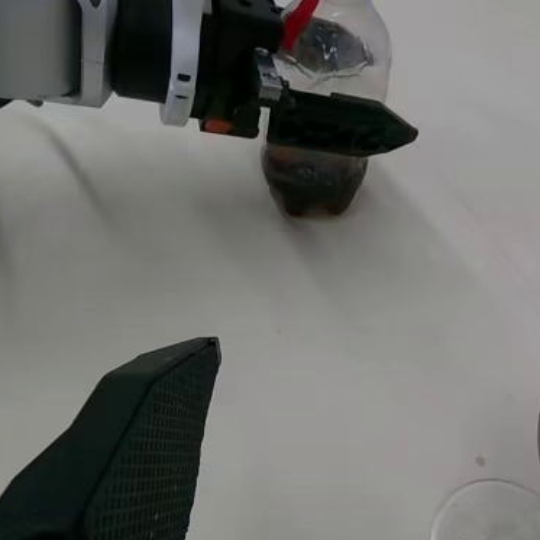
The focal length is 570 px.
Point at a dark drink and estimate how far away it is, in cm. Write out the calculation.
Pixel: (316, 187)
Endpoints: (265, 177), (357, 191)
Apparent size = sqrt((357 - 265)**2 + (191 - 177)**2) = 93 px
Actual size ~ 5.6 cm
Depth = focal length * actual size / apparent size = 570 * 5.6 / 93 = 34.3 cm
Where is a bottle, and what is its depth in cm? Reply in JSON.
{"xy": [352, 58], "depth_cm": 28.0}
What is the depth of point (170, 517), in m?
0.078
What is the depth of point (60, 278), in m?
0.295
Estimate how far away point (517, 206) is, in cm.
40.1
